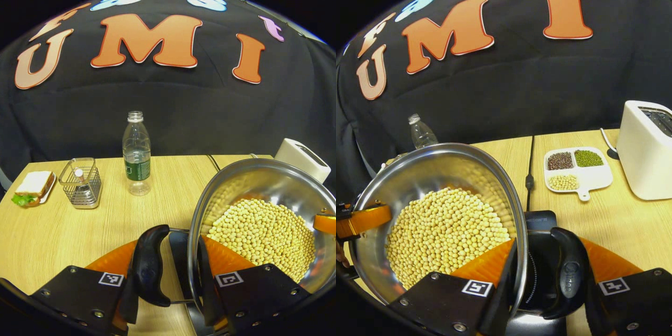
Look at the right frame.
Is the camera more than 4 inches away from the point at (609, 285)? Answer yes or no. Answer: no
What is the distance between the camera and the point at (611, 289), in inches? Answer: 1.9 inches
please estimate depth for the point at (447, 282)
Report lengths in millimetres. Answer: 67 millimetres
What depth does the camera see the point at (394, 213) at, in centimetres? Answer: 23.6 centimetres
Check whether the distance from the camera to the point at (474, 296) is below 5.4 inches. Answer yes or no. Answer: yes
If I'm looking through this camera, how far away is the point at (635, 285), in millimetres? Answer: 44 millimetres
